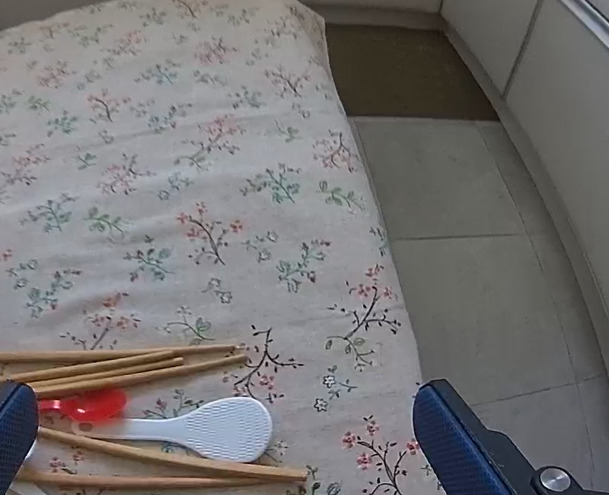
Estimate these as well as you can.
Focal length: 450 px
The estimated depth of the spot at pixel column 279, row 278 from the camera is 344 mm.
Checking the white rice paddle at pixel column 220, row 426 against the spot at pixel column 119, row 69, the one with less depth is the white rice paddle at pixel column 220, row 426.
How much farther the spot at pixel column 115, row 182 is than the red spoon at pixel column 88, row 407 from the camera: 116 mm.
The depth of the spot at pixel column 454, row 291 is 726 mm.
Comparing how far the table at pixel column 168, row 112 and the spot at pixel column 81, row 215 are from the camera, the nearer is the spot at pixel column 81, row 215.
